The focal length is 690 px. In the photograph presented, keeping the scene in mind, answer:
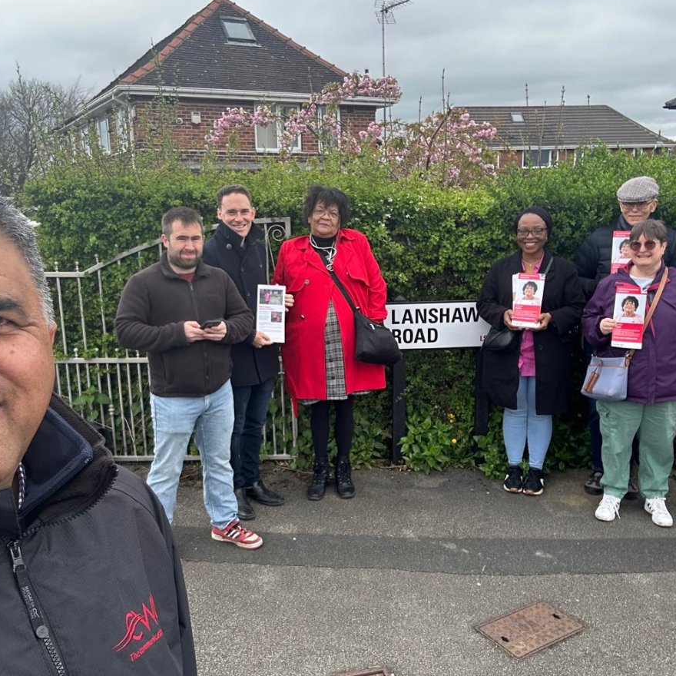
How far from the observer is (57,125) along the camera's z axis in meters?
6.54

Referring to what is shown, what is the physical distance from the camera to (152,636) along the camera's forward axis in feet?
4.28

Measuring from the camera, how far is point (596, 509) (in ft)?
16.0

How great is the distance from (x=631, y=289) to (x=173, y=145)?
423 cm

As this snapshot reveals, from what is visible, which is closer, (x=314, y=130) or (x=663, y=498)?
(x=663, y=498)

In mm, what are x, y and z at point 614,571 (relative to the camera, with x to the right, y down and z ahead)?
(1679, 1413, 4087)

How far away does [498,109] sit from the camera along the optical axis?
4398cm

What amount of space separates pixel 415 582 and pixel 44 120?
572cm

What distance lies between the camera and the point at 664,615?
11.8 feet

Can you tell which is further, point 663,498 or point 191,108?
point 191,108

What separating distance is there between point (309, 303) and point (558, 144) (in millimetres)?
3794

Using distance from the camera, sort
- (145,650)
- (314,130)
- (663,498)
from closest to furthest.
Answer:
1. (145,650)
2. (663,498)
3. (314,130)

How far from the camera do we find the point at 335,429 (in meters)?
5.35

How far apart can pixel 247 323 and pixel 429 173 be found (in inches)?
140

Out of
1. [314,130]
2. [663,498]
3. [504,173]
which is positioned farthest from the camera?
[314,130]

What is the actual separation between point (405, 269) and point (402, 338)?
559 mm

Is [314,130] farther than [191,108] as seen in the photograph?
No

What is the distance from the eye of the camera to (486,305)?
5.17 metres

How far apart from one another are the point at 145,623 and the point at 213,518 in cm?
327

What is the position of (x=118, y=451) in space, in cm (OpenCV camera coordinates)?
(-182, 94, 570)

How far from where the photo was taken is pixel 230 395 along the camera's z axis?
4.38 metres

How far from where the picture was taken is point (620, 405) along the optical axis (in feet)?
15.4

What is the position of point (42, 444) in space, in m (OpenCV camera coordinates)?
(-0.53, 0.19, 1.25)
